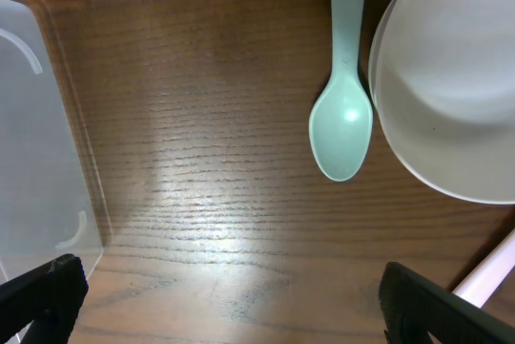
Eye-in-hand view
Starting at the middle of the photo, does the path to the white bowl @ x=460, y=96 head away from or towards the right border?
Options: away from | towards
towards
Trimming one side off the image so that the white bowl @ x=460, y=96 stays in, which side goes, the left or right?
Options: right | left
left
